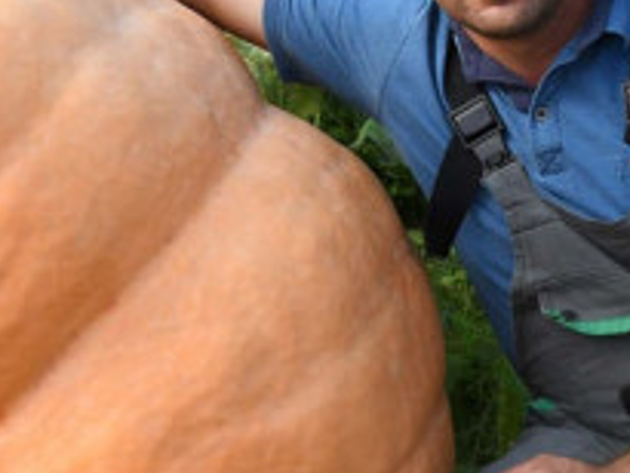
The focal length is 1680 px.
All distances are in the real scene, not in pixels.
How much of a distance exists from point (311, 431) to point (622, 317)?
638mm

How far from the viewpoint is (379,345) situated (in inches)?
79.3

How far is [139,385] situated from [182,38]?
51 cm

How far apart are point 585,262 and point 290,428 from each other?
64cm

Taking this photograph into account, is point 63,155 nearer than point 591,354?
Yes

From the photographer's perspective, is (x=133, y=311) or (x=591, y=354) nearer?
(x=133, y=311)

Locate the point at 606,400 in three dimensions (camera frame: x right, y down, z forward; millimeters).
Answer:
(415, 236, 2432)

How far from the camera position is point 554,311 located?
7.83ft

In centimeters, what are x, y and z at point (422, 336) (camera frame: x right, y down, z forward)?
(13, 13, 213)

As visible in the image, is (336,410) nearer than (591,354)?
Yes

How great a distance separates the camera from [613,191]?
7.64ft

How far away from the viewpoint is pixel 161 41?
2.07 m

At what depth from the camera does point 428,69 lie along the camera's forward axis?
2.50 meters

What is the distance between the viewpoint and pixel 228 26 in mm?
2814

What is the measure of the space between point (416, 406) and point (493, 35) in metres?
0.55

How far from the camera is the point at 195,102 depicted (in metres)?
2.00

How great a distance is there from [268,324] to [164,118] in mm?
269

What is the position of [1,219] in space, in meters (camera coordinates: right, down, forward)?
(-0.33, -0.02, 1.77)

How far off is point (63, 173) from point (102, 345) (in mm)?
192

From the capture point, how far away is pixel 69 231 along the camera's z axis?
1.80 metres

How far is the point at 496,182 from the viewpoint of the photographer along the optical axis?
238cm
